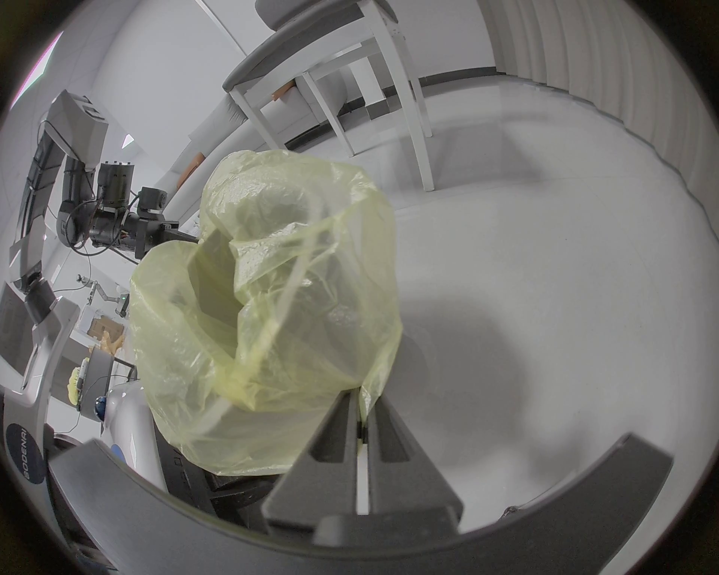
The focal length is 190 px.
**Question:** Give me the range from the camera to pixel (518, 312).
**Answer:** approx. 22.8 cm

**Question:** Give me the range from the camera to pixel (486, 445).
**Answer:** approx. 16.9 cm

**Question:** Give me the range from the camera to pixel (490, 320).
**Answer:** approx. 24.3 cm

**Question:** Give me the range from the camera to pixel (446, 222).
**Answer:** approx. 36.0 cm

**Question:** Give me the range from the camera to pixel (387, 146).
**Answer:** approx. 67.0 cm

**Question:** Give me the range from the camera to pixel (418, 415).
**Answer:** approx. 22.5 cm

**Question:** please estimate depth for pixel (418, 349)
**Answer:** approx. 27.0 cm

**Question:** Please determine how far apart pixel (518, 312) and pixel (446, 222) are.
**Answer:** approx. 21.8 cm

